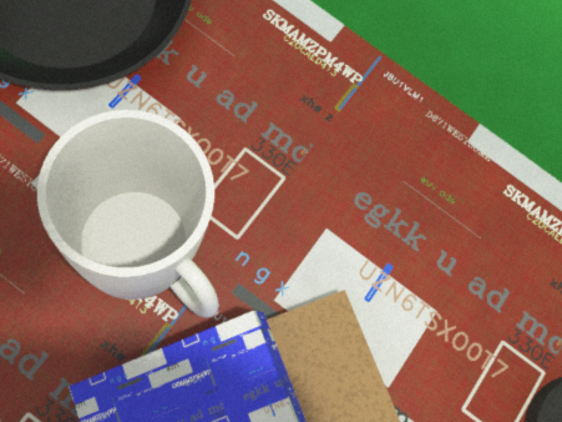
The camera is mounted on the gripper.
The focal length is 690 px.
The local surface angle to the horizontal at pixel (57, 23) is 0 degrees.
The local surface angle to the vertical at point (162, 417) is 72 degrees.
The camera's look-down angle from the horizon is 71 degrees.
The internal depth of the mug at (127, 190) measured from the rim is 117 millimeters.
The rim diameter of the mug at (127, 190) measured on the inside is 84 millimeters.
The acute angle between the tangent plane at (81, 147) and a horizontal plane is 89 degrees.
